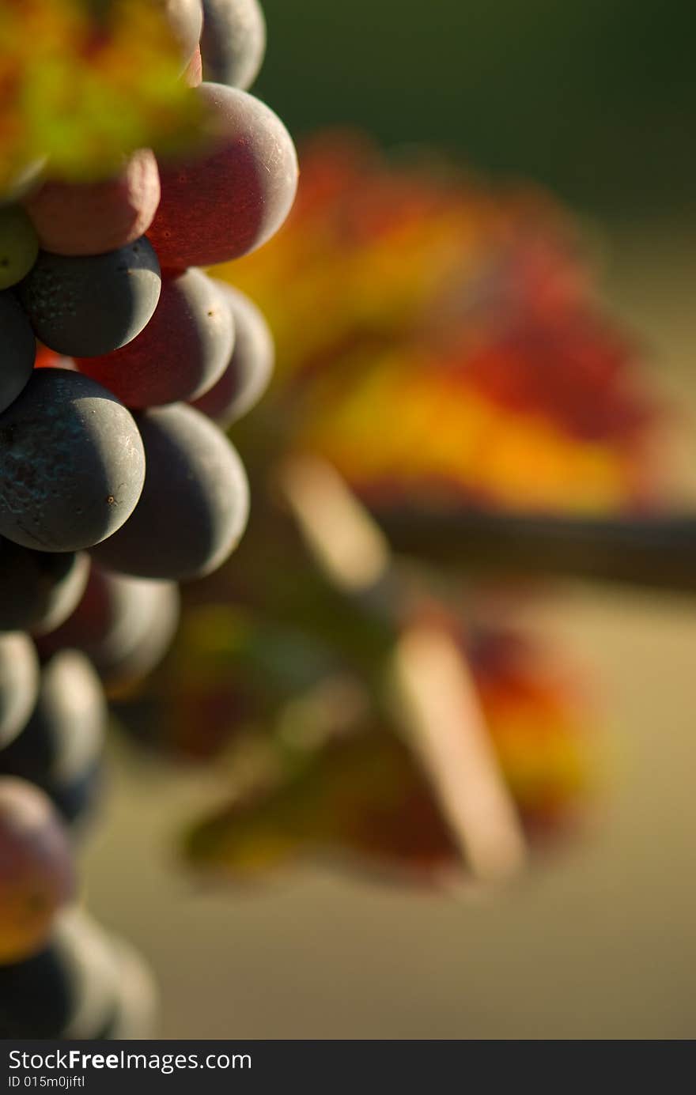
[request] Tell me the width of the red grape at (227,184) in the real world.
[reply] around 1.4 centimeters
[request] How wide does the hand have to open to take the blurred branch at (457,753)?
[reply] around 0.9 centimeters
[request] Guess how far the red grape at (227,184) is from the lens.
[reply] around 15.7 centimeters
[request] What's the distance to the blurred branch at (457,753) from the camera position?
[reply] around 24.8 centimeters
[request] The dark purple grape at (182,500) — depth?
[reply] around 17.0 centimeters
